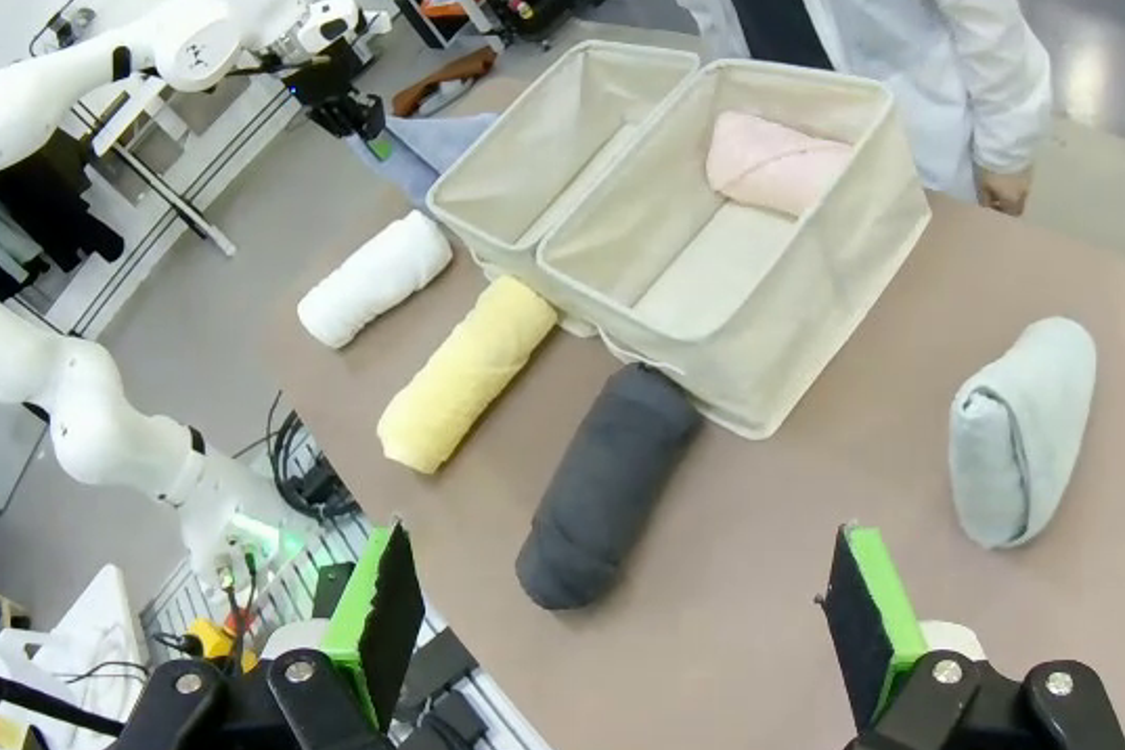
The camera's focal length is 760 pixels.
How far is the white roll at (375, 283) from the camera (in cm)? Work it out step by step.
Real size ≈ 8.3 cm
Opposite edges: (353, 255), (393, 306)
Size in the image = √((393 - 353)² + (306 - 255)²) = 65 px
Depth = focal length × real size / size in the image = 760 × 8.3 / 65 = 97.0 cm
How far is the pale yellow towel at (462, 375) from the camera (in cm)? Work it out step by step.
Real size ≈ 7.3 cm
Opposite edges: (434, 352), (490, 399)
Size in the image = √((490 - 434)² + (399 - 352)²) = 73 px
Depth = focal length × real size / size in the image = 760 × 7.3 / 73 = 76.0 cm
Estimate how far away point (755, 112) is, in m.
0.72
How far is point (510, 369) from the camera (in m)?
0.76
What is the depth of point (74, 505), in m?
2.95
